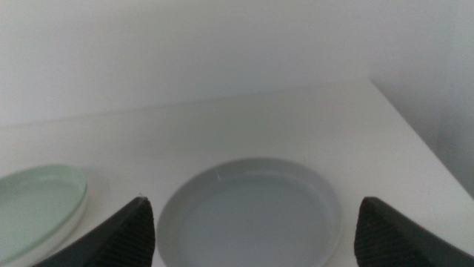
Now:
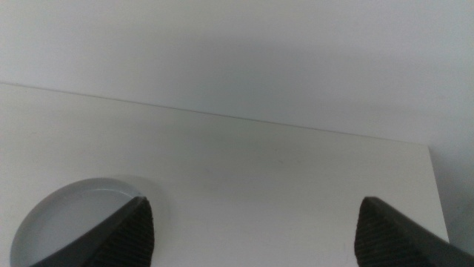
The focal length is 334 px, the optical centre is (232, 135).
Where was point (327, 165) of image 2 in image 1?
[272, 110]
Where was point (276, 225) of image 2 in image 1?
[226, 159]
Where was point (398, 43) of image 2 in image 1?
out of view
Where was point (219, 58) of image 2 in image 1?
[140, 36]
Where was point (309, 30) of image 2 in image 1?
out of view
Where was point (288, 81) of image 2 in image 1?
[212, 43]
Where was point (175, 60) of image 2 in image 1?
[98, 50]
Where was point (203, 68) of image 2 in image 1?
[127, 52]
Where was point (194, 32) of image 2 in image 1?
[109, 13]
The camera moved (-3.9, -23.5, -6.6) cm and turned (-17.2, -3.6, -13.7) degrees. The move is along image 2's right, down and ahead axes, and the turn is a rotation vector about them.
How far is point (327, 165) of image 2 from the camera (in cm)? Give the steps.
Same point in image 1: (272, 110)
Lens distortion: small
With the camera's turn undone = (272, 110) rotated by (17.2, 3.6, 13.7) degrees = (315, 18)
Parallax in y = 18 - 165 = -147 px
Pixels from centre = 18 - 135 = -117 px
Depth = (focal length · move down - pixels from centre · move ahead) / parallax = (334 · (-23.5) - (-117) · (-6.6)) / (-147) = (-7849 - 772.2) / (-147) = -8621.2 / (-147) = 58.6 cm
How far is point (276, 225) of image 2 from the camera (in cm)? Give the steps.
Same point in image 1: (226, 159)
Lens distortion: small
With the camera's turn undone = (226, 159) rotated by (17.2, 3.6, 13.7) degrees = (254, 59)
Parallax in y = 59 - 225 = -166 px
Pixels from centre = 59 - 135 = -76 px
Depth = (focal length · move down - pixels from centre · move ahead) / parallax = (334 · (-23.5) - (-76) · (-6.6)) / (-166) = (-7849 - 501.6) / (-166) = -8350.6 / (-166) = 50.3 cm
